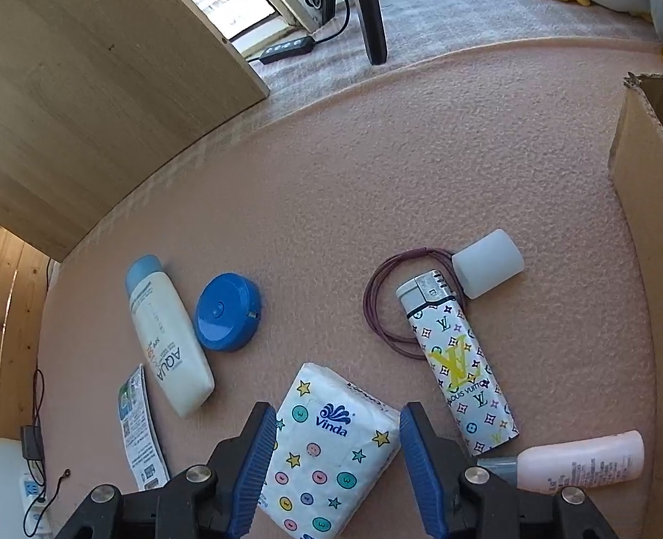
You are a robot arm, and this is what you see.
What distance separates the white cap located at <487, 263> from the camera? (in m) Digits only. 0.13
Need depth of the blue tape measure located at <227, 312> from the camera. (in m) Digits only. 0.19
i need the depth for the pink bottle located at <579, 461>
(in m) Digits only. 0.08
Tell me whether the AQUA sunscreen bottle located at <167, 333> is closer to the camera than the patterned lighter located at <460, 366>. Nope.
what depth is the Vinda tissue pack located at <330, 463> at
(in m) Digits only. 0.12
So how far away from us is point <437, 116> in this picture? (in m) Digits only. 0.19
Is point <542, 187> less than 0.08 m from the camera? Nope.
